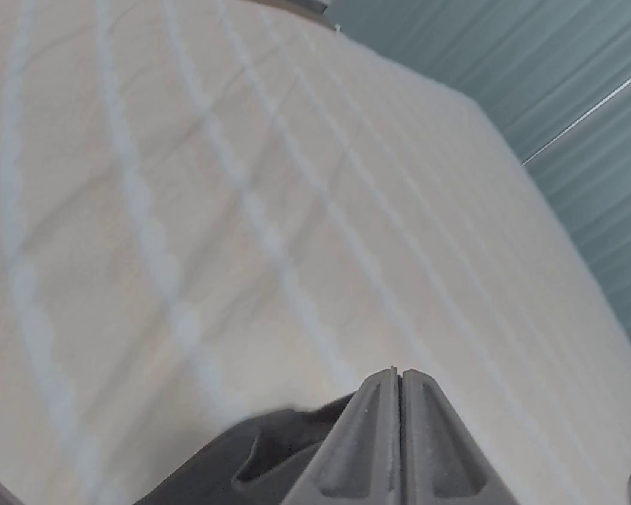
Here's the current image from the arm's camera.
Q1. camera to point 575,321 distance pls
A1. 50.2 cm

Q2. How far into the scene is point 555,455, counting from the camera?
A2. 26.8 cm

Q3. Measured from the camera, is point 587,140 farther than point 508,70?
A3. No

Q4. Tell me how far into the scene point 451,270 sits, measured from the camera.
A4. 33.8 cm

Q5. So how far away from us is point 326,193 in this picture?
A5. 29.0 cm

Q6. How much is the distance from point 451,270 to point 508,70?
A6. 138.2 cm

